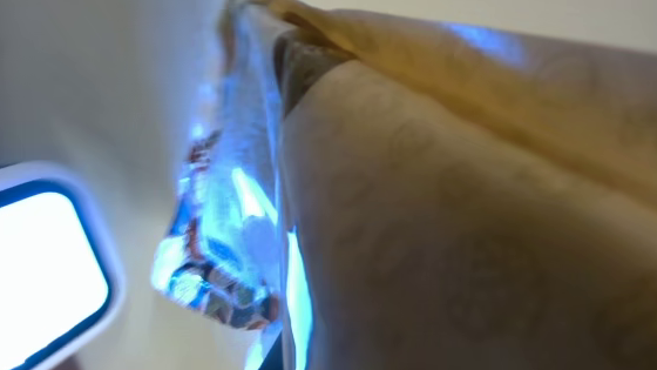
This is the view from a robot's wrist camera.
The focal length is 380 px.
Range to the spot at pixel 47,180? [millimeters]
166 mm
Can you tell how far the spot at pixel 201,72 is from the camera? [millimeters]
193 mm
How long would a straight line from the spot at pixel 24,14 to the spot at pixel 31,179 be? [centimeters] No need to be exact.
10 cm
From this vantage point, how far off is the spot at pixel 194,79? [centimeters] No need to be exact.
19 cm
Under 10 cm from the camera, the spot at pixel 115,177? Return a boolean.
False
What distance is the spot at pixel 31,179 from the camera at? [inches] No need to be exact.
6 in
